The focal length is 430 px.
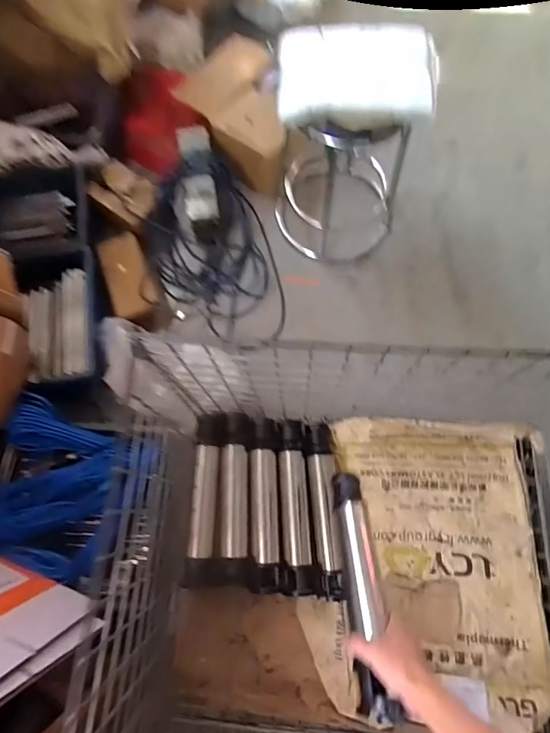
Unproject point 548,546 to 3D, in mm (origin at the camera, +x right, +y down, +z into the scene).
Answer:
(569, 375, 888)

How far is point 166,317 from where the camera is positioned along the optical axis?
1.341 m

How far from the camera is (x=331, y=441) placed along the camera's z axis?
3.320ft

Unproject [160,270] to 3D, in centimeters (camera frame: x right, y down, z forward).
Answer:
(-36.8, -30.7, 136.3)

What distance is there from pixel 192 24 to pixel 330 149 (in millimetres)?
1107

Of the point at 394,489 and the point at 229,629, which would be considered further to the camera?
the point at 394,489

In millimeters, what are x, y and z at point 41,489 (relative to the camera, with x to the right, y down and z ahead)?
(-546, 287, 998)

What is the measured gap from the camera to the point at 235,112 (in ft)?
4.479

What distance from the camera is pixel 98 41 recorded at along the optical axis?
4.085 feet

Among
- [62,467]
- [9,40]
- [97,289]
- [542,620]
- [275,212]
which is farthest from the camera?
[9,40]

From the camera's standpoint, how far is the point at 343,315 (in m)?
1.353

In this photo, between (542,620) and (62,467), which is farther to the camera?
(62,467)

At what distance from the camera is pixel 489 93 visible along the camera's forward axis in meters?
1.663

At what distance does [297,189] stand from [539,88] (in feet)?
3.747

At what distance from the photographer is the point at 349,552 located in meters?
0.708

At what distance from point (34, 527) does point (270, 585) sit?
1.816 ft

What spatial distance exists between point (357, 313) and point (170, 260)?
2.040 feet

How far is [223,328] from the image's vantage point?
129.9 centimetres

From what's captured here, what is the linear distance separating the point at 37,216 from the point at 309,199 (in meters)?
1.004

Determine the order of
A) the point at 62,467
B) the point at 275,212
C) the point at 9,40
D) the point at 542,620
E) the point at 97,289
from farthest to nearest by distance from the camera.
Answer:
the point at 9,40, the point at 275,212, the point at 97,289, the point at 62,467, the point at 542,620

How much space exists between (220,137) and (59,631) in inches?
54.89

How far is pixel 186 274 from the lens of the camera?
1373mm
